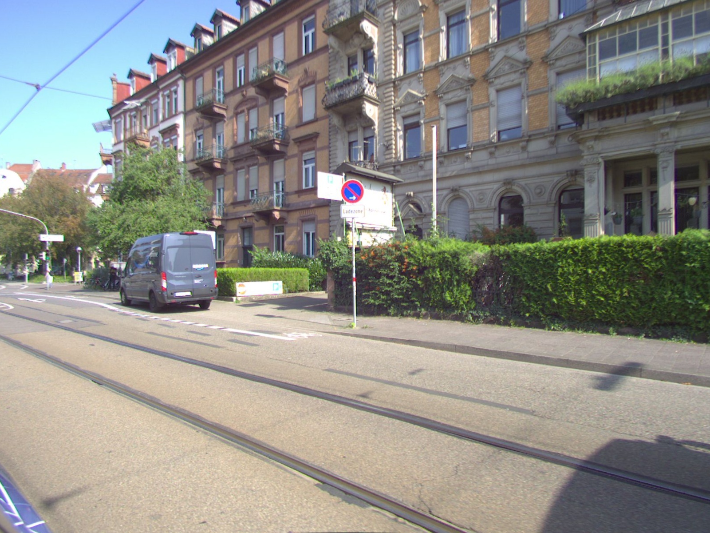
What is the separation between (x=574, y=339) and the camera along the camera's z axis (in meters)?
8.84

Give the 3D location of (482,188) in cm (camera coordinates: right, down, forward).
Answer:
(497, -297, 1729)

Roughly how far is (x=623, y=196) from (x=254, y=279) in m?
14.1

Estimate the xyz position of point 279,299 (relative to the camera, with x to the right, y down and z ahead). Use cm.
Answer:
(-340, 145, 2001)

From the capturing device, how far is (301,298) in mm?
20388

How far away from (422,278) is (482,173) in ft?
23.9

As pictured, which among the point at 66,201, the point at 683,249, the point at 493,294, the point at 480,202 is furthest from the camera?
the point at 66,201

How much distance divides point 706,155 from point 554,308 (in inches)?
294

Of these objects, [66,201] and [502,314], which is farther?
[66,201]

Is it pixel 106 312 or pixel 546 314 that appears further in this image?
pixel 106 312

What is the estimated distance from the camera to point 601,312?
9.16m

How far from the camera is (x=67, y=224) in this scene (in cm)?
5083

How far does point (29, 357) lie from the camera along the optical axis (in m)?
7.76

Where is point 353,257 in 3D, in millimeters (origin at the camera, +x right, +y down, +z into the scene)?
(-67, -275, 13482)

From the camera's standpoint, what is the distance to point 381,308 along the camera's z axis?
1287 cm

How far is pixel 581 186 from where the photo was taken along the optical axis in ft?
49.9

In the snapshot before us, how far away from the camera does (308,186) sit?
86.2 feet

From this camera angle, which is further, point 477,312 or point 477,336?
point 477,312

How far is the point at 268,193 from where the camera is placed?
26076 mm

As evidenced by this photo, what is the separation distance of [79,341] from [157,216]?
17.2m

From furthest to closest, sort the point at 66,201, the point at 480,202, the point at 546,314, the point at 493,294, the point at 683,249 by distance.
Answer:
1. the point at 66,201
2. the point at 480,202
3. the point at 493,294
4. the point at 546,314
5. the point at 683,249

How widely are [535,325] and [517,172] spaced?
26.7 feet

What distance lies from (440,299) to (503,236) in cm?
476
